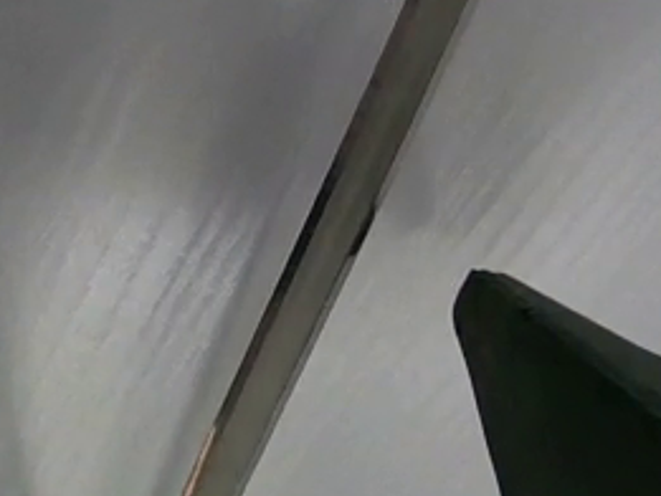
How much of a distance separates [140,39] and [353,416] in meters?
0.079

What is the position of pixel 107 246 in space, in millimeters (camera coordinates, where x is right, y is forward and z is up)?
(-36, 156, 0)

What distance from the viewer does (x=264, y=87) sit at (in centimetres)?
14.7

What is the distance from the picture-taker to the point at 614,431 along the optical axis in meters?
0.107

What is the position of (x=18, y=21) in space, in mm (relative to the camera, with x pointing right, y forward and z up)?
(-45, 136, 33)

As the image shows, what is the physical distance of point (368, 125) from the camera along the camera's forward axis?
0.152m

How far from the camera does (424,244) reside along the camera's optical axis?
165 millimetres

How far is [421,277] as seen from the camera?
0.168 m

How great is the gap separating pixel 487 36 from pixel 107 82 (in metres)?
0.057

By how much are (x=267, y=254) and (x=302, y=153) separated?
19mm

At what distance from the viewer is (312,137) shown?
152mm

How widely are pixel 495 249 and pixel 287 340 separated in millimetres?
38

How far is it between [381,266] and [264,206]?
0.023 meters

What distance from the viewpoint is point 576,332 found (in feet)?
0.405

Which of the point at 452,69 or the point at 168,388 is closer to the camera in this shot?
the point at 452,69

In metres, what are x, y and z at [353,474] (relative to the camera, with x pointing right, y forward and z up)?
(0.004, 0.187, -0.041)

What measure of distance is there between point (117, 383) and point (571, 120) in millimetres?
86

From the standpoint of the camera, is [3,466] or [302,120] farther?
[3,466]

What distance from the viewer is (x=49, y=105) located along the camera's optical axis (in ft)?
0.469

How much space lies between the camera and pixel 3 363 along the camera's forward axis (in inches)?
6.46
